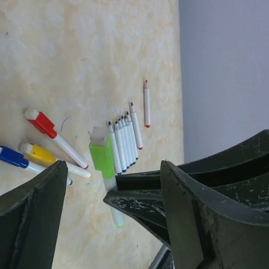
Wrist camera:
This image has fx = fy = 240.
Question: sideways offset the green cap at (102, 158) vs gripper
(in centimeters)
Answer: left 0.7 centimetres

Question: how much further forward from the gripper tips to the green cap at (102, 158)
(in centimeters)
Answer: 0.8 centimetres

